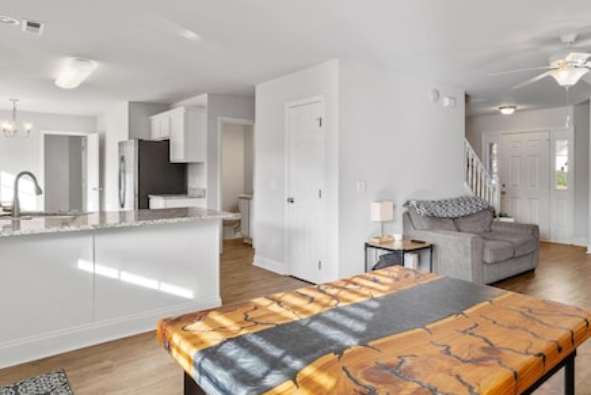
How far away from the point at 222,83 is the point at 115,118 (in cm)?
321

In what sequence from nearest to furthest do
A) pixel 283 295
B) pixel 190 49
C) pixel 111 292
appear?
pixel 283 295 < pixel 111 292 < pixel 190 49

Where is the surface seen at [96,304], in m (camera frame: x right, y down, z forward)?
(-1.44, 0.77, 3.23)

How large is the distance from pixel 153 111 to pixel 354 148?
4.41 metres

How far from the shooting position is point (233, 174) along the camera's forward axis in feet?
27.0

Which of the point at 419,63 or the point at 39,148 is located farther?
the point at 39,148

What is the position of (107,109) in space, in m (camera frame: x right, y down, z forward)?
(-3.42, -1.64, 7.80)

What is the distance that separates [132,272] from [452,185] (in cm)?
406

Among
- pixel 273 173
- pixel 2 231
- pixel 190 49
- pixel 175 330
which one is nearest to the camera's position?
pixel 175 330

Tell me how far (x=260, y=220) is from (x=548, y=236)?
17.1 feet

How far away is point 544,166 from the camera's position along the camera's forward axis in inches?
276

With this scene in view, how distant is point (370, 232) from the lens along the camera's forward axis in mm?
4564

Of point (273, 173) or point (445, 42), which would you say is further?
point (273, 173)

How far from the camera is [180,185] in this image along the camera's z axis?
701 centimetres

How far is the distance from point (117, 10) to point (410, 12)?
2095mm

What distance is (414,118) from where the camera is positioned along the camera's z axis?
4.93 meters

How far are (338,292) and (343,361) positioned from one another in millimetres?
563

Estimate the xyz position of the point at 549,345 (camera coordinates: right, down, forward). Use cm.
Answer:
(72, 42, 115)

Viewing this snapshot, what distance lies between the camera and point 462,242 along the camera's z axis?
4119 millimetres

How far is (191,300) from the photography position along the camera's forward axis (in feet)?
12.1

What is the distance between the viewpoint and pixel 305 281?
15.5 ft

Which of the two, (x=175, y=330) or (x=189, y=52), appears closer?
(x=175, y=330)

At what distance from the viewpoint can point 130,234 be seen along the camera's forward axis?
334 centimetres
